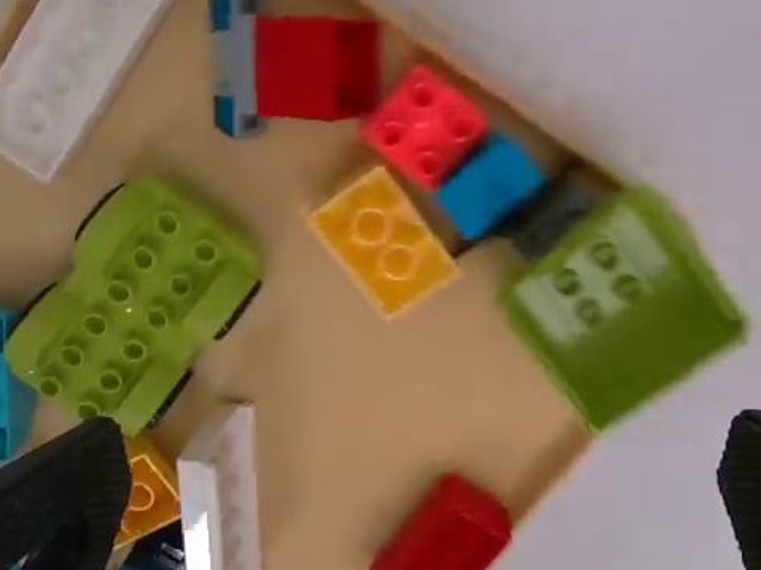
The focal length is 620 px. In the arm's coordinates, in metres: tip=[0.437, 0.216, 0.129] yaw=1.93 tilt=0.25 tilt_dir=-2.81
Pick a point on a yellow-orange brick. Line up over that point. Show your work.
Yellow-orange brick: pixel (381, 244)
Going straight down, the gripper lands at: (423, 241)
Error right in the image ≈ -0.016 m
Error up in the image ≈ -0.002 m
Image right, in the arm's axes = (cos(yaw), sin(yaw)) = (cos(1.93), sin(1.93)) = (-0.352, 0.936)
Image up, in the arm's axes = (-sin(yaw), cos(yaw)) = (-0.936, -0.352)
Move = error right × image right + error up × image up = -0.016 × (-0.352, 0.936) + (-0.002) × (-0.936, -0.352) = (0.008, -0.014) m
Goal = tip + move = (0.437, 0.216) + (0.008, -0.014) = (0.445, 0.202) m
Distance to move = √(0.008² + (-0.014)²) = 0.016 m
Lined up before moving (within 0.02 m)? 0.016 < 0.02, so yes
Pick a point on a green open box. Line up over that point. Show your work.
Green open box: pixel (628, 308)
Going straight down, the gripper lands at: (423, 241)
Error right in the image ≈ 0.071 m
Error up in the image ≈ -0.021 m
Image right, in the arm's axes = (cos(yaw), sin(yaw)) = (cos(1.93), sin(1.93)) = (-0.352, 0.936)
Image up, in the arm's axes = (-sin(yaw), cos(yaw)) = (-0.936, -0.352)
Move = error right × image right + error up × image up = 0.071 × (-0.352, 0.936) + (-0.021) × (-0.936, -0.352) = (-0.005, 0.074) m
Goal = tip + move = (0.437, 0.216) + (-0.005, 0.074) = (0.432, 0.290) m
Distance to move = √((-0.005)² + 0.074²) = 0.074 m
Lined up before moving (within 0.02 m)? 0.074 ≥ 0.02, so no
